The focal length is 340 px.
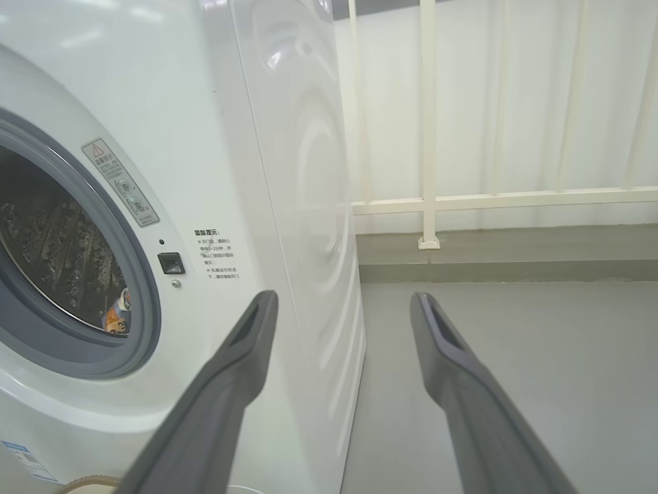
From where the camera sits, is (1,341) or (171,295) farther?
(1,341)

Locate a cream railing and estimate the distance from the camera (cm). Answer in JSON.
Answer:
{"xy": [512, 197], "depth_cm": 107.8}

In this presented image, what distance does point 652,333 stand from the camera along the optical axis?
28.84 inches

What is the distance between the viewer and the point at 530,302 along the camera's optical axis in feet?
3.05

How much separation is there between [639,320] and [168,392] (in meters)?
1.03

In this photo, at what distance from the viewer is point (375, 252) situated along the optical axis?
4.058 feet

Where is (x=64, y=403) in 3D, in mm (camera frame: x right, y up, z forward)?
(-382, -226, 470)

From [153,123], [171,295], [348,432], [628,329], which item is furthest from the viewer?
[628,329]

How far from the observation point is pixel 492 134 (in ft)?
3.46

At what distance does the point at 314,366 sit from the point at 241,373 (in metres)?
0.36

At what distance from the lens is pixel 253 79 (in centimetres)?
27.9

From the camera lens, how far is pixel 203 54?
0.23m

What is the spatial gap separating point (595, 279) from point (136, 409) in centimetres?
118.3

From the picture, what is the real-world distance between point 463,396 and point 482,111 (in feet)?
3.78

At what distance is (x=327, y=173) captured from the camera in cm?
50.2

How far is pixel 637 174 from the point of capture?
1.00 m

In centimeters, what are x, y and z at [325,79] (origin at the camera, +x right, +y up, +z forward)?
(-0.4, 23.5, 49.5)
